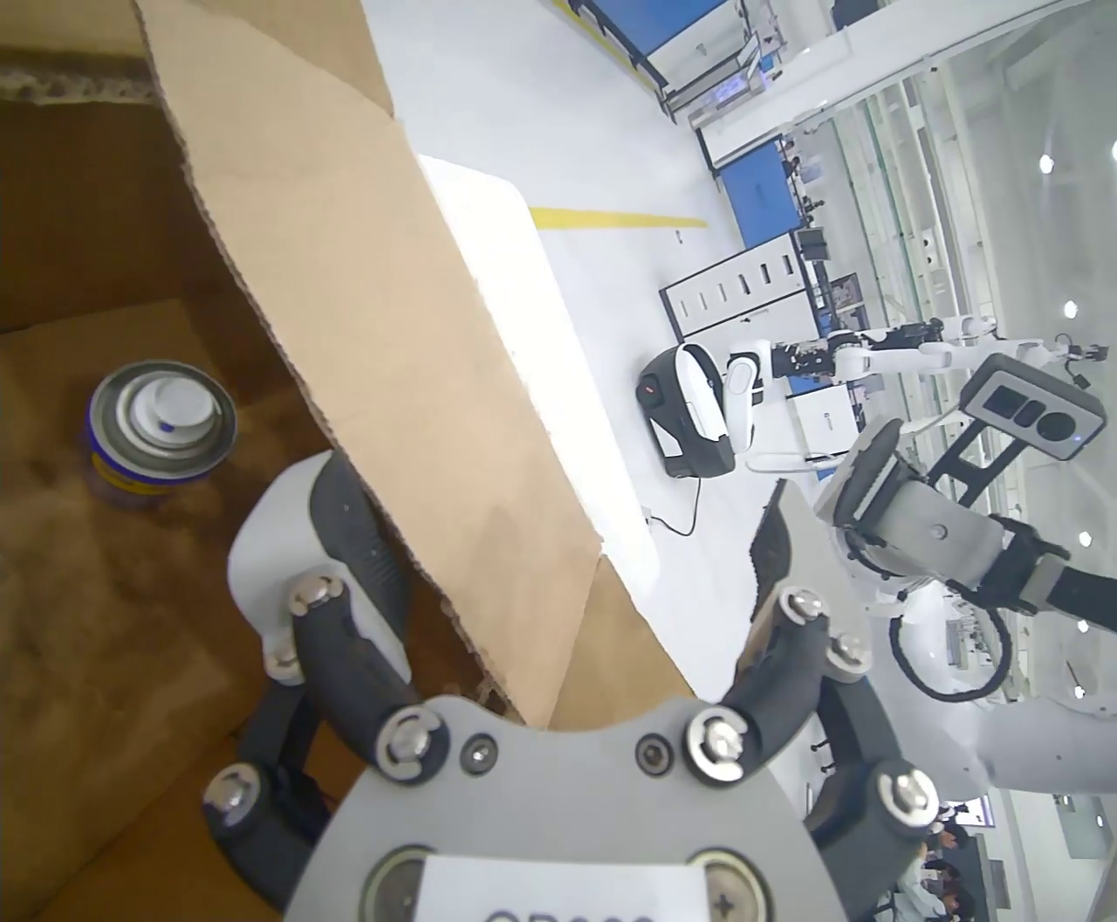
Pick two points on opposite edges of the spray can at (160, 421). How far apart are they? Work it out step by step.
Real size ~ 4.5 cm
Edges: (151, 361), (171, 487)
Size in pixels = sqrt((171 - 151)**2 + (487 - 361)**2) = 128 px
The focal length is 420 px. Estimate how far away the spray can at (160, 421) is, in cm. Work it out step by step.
Depth = focal length * real size / size in pixels = 420 * 4.5 / 128 = 14.8 cm
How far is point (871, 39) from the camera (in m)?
3.544
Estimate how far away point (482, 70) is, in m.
1.675
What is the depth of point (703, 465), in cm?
212.4
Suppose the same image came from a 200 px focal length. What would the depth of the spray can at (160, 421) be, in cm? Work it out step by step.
Depth = focal length * real size / size in pixels = 200 * 4.5 / 128 = 7.0 cm
